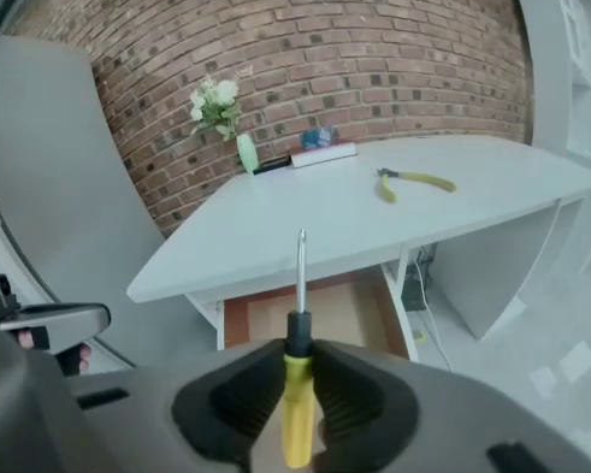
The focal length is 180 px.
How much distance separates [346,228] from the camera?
0.16m

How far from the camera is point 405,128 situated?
60.3 centimetres

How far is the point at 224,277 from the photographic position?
14.8 centimetres

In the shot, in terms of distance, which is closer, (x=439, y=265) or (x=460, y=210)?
(x=460, y=210)

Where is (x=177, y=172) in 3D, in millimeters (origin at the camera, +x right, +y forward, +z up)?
(-459, 636, 255)

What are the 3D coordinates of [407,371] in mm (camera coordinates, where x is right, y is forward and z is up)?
(45, 55, -54)

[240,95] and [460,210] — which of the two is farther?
[240,95]

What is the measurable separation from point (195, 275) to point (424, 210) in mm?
229

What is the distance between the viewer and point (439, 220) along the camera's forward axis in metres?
0.13

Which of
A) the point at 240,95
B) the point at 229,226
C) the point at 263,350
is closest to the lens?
the point at 263,350

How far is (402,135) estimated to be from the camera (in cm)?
61.7

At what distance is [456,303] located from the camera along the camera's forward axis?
2.067ft

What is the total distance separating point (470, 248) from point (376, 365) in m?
0.79

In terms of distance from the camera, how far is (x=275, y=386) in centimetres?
8.5

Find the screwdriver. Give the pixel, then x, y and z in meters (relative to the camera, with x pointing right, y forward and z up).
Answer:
[299, 397], at (0.001, 0.090, -0.102)

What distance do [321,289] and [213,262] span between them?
25.6 centimetres

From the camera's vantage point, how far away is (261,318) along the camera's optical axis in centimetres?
36.1

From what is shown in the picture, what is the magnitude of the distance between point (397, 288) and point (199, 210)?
0.40 metres
